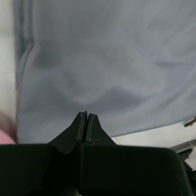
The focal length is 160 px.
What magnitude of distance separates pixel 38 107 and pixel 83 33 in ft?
0.38

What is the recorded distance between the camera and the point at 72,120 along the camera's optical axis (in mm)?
263

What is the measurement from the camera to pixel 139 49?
0.804ft

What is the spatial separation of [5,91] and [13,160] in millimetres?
185

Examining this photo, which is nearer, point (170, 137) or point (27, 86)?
point (27, 86)

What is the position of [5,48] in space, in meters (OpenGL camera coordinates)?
(-0.097, 0.052, -0.164)

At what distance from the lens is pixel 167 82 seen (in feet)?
1.07

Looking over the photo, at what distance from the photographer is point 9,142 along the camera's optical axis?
20.8 centimetres

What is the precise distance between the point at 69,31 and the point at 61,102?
0.10 metres

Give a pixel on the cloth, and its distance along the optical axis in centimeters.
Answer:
(118, 69), 24.8 centimeters

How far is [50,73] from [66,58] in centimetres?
2.7

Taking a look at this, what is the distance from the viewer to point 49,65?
19.1 centimetres

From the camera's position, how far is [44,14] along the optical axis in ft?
0.53

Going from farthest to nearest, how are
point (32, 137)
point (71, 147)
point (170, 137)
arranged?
point (170, 137) → point (32, 137) → point (71, 147)

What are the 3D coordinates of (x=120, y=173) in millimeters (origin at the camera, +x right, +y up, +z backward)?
(4, -14, -31)

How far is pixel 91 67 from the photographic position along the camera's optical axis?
22.3 cm

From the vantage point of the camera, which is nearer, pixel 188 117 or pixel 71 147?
pixel 71 147

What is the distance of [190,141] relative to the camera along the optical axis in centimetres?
62.1
